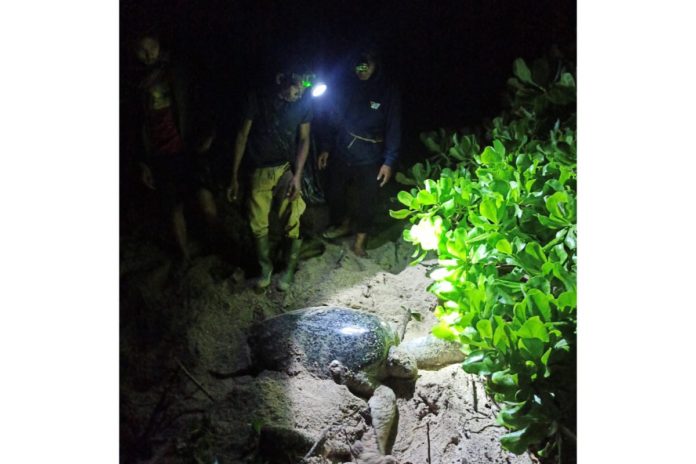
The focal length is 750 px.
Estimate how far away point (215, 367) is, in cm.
479.9
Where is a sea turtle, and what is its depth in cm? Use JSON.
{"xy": [347, 354], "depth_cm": 482.1}
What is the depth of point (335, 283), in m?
5.135
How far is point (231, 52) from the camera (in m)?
4.842
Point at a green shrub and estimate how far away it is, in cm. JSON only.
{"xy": [507, 250], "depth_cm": 394.2}
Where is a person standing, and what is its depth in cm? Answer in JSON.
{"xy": [170, 141], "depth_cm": 486.7}
